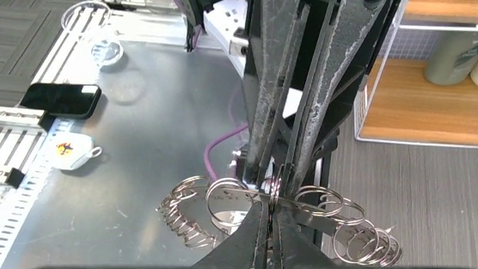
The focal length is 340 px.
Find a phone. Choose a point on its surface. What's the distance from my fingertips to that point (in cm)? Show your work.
Where the fingertips would meet: pixel (270, 212), depth ≈ 14.9 cm
Phone: pixel (64, 100), depth ≈ 62.0 cm
Forward = object depth - fingertip depth = 62.0 - 14.9 = 47.1 cm
Right of the fingertips ≈ -39.2 cm
Down from the fingertips ≈ -14.9 cm
Total distance = √(forward² + right² + down²) = √(47.1² + (-39.2)² + (-14.9)²) = 63.1 cm
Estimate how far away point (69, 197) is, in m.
0.55
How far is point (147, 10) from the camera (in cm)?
75.1
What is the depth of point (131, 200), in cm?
54.5
